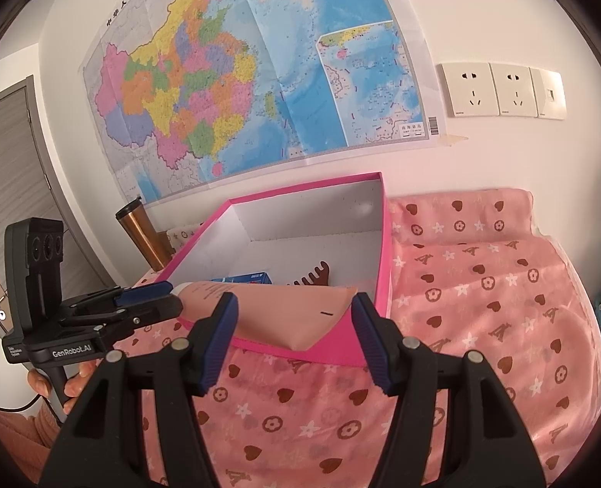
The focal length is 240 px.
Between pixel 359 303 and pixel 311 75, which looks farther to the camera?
pixel 311 75

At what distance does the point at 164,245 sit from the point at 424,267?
615 millimetres

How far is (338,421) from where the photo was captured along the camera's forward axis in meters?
0.175

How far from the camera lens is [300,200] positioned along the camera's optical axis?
15.74 inches

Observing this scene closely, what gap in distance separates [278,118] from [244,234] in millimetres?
241

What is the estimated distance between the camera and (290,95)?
1.064ft

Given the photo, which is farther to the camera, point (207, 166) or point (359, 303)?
point (207, 166)

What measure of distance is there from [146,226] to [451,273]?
0.650 metres

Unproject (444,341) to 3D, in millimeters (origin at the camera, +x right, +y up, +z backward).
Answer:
(153, -104, -201)

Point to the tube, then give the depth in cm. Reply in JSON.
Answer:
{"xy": [294, 319], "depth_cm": 11.9}

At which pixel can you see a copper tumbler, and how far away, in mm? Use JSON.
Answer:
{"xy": [143, 236], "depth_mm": 508}

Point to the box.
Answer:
(385, 273)

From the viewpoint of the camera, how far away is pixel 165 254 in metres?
0.570

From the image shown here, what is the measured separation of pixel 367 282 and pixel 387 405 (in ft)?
0.592

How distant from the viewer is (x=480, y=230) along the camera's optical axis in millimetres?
313

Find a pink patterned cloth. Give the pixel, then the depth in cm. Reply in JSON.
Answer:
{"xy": [475, 304], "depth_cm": 21.6}

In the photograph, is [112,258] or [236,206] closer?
[236,206]

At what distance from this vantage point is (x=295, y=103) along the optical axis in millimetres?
331

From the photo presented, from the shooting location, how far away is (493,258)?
254mm

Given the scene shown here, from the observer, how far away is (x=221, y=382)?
248 mm

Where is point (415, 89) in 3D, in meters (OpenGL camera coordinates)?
(0.168, 0.222, -0.258)
